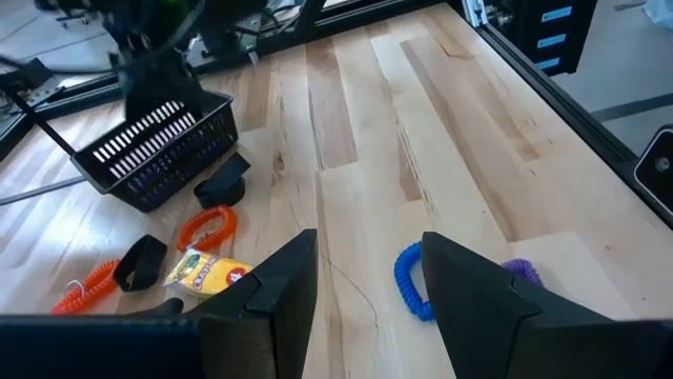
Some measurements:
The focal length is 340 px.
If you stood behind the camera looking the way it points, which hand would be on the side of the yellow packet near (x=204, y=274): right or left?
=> left
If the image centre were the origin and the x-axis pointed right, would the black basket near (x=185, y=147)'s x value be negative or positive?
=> negative
